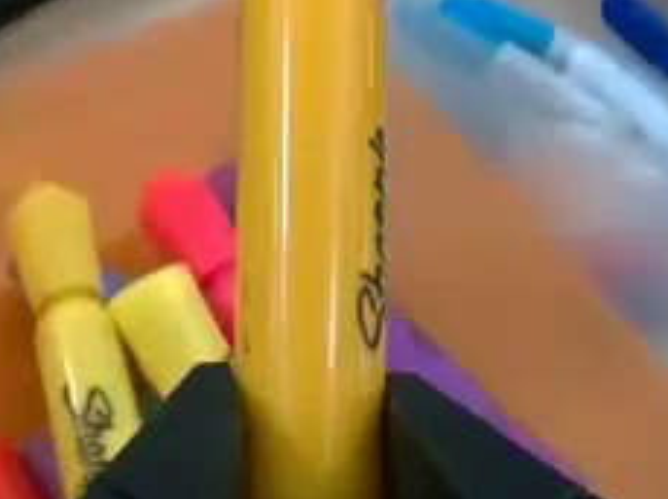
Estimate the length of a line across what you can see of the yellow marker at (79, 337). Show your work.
True size ≈ 1.6 cm
Opposite edges: (36, 347), (115, 330)
Apparent size = sqrt((115 - 36)^2 + (347 - 330)^2) = 81 px
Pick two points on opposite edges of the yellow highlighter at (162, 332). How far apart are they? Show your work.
True size ≈ 1.8 cm
Opposite edges: (129, 350), (209, 307)
Apparent size = sqrt((209 - 129)^2 + (350 - 307)^2) = 91 px
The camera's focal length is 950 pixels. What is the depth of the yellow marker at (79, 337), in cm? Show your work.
Depth = focal length * true size / apparent size = 950 * 1.6 / 81 = 18.8 cm
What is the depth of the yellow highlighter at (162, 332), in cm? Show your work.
Depth = focal length * true size / apparent size = 950 * 1.8 / 91 = 18.8 cm
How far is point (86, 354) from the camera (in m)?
0.185
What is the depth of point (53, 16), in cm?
27.9
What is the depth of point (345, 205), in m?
0.097
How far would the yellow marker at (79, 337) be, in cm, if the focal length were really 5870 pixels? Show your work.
Depth = focal length * true size / apparent size = 5870 * 1.6 / 81 = 116.0 cm
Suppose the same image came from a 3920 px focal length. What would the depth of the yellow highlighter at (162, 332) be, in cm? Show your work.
Depth = focal length * true size / apparent size = 3920 * 1.8 / 91 = 77.5 cm
